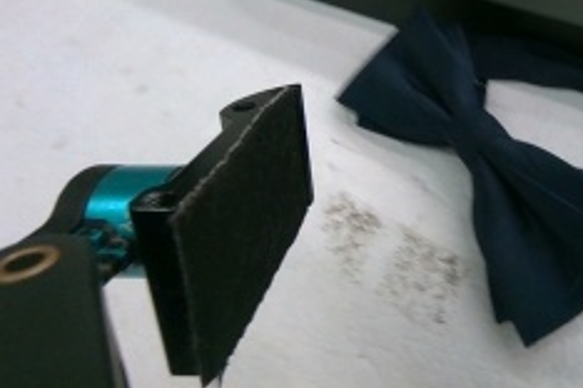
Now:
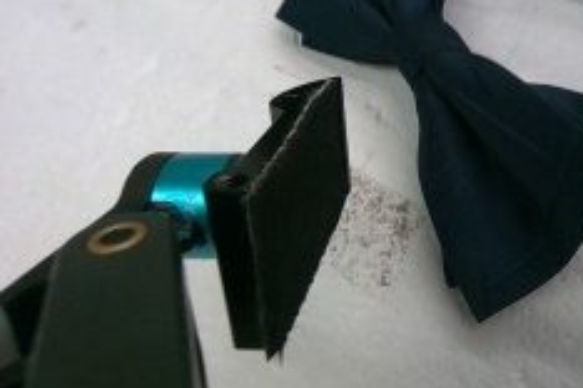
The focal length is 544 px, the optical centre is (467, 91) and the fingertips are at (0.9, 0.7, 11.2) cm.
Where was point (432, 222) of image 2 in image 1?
[485, 272]
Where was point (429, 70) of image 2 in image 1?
[487, 153]
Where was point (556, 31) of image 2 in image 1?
[565, 129]
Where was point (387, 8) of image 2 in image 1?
[446, 102]
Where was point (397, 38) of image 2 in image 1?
[456, 125]
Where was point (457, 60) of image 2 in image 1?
[510, 146]
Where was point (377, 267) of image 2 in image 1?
[433, 307]
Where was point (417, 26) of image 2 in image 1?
[472, 117]
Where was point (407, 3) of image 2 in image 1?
[463, 99]
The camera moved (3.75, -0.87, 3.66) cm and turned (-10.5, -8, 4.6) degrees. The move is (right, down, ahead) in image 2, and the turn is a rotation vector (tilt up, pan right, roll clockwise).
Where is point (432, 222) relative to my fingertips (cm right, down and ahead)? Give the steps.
In image 1: (485, 272)
Lens distortion: small
Without the rotation = (485, 272) rotated by (10.5, 8, -4.6) degrees = (570, 163)
Shift in x = 570 − 432 = 138 px
Pixels from centre = 570 − 467 = 103 px
Depth = (focal length × move right − pixels from centre × move ahead) ÷ shift = (544 × 3.75 − 103 × 3.66) ÷ 138 = (2040 − 376.98) ÷ 138 = 1663.02 ÷ 138 = 12.1 cm
Right of the camera = (x − centre x) × depth ÷ focal length = (432 − 467) × 12.1 ÷ 544 = -0.8 cm
Down from the camera = (y − centre y) × depth ÷ focal length = (222 − 91) × 12.1 ÷ 544 = 2.9 cm
Offset = (right, down, depth) − fingertips = (-0.8, 2.9, 12.1) − (0.9, 0.7, 11.2) = (-1.7, 2.2, 0.9) cm
Is that point where the fingertips would close? no
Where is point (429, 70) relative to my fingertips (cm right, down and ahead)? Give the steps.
In image 1: (487, 153)
Lens distortion: small
Without the rotation = (487, 153) rotated by (10.5, 8, -4.6) degrees = (565, 48)
Shift in x = 565 − 429 = 136 px
Pixels from centre = 565 − 467 = 98 px
Depth = (focal length × move right − pixels from centre × move ahead) ÷ shift = (544 × 3.75 − 98 × 3.66) ÷ 136 = (2040 − 358.68) ÷ 136 = 1681.32 ÷ 136 = 12.4 cm
Right of the camera = (x − centre x) × depth ÷ focal length = (429 − 467) × 12.4 ÷ 544 = -0.9 cm
Down from the camera = (y − centre y) × depth ÷ focal length = (70 − 91) × 12.4 ÷ 544 = -0.5 cm
Offset = (right, down, depth) − fingertips = (-0.9, -0.5, 12.4) − (0.9, 0.7, 11.2) = (-1.8, -1.2, 1.2) cm
Is that point where the fingertips would close? maybe
